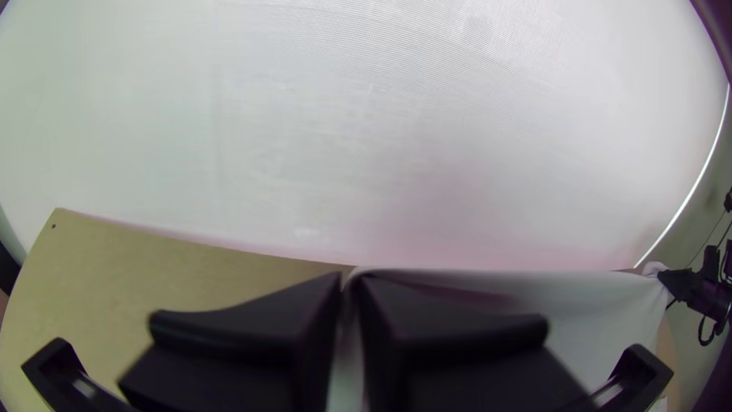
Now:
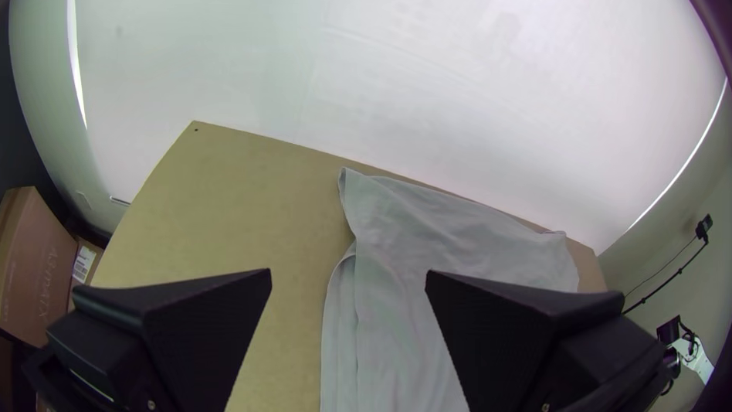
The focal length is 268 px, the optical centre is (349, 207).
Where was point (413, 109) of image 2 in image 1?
[418, 121]
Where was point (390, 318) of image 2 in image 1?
out of view
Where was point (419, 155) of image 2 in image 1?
[440, 220]
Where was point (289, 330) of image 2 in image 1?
out of view
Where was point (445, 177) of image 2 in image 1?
[489, 245]
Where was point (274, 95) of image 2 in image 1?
[123, 151]
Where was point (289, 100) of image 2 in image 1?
[146, 156]
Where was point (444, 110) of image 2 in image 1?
[489, 113]
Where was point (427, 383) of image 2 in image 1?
out of view
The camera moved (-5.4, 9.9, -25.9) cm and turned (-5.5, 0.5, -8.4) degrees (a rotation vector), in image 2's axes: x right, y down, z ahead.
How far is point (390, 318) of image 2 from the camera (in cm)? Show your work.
Same point in image 1: out of view, so can't triangulate
Depth ≈ 31.6 cm
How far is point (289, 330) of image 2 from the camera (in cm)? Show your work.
Same point in image 1: out of view, so can't triangulate
Depth ≈ 27.1 cm
